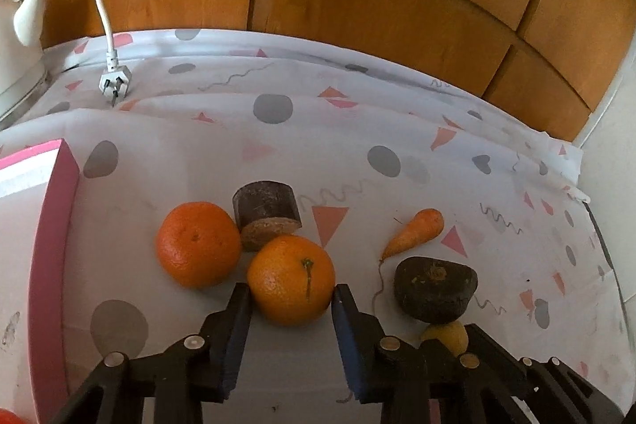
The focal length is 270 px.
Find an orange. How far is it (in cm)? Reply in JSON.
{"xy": [291, 274], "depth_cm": 10.6}
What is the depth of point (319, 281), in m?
0.108
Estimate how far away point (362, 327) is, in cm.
8.7
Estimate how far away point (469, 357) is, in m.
0.063
